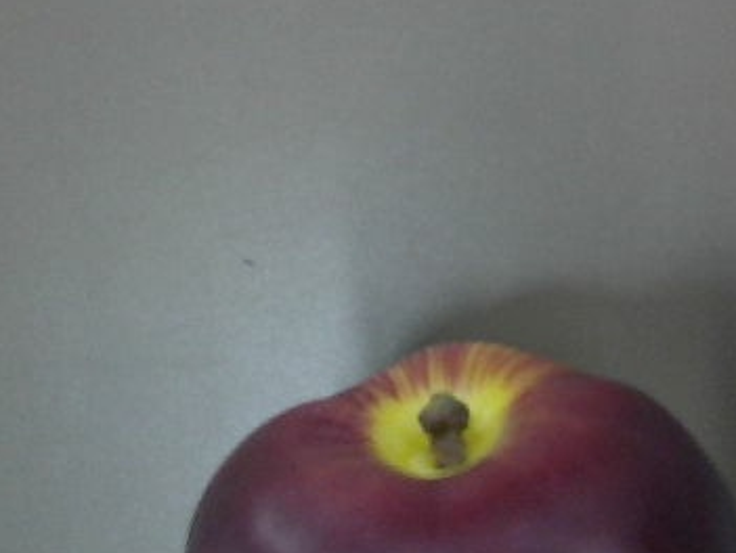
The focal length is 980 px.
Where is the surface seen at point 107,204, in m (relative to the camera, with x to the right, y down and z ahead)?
(-0.050, -0.014, 0.190)

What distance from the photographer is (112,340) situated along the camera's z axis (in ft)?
0.63

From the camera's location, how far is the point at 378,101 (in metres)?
0.17

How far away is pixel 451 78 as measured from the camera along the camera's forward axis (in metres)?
0.17

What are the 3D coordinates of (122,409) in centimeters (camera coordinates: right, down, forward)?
(-4.8, 2.6, 19.3)

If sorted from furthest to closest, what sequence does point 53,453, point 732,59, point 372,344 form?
point 53,453, point 372,344, point 732,59

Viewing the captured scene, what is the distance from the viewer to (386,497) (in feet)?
0.41

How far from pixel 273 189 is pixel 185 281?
0.03m

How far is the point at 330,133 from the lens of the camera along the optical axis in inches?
6.90

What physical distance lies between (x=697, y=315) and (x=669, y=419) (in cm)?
2.9

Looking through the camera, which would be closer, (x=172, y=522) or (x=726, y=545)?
(x=726, y=545)

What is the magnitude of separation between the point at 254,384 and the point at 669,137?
8.7 cm

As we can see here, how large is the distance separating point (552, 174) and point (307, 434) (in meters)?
0.06

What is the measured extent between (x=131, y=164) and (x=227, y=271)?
28 mm

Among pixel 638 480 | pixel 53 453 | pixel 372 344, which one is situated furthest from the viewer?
pixel 53 453

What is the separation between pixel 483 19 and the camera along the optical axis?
0.17 meters

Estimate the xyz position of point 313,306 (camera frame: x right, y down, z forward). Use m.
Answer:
(-0.010, 0.006, 0.180)

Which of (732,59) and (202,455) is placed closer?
(732,59)

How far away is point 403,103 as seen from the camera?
6.73 inches

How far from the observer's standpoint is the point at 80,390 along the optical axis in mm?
196

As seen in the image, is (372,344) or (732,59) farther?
(372,344)

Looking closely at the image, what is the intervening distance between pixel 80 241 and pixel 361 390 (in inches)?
2.98

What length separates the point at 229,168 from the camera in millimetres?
182
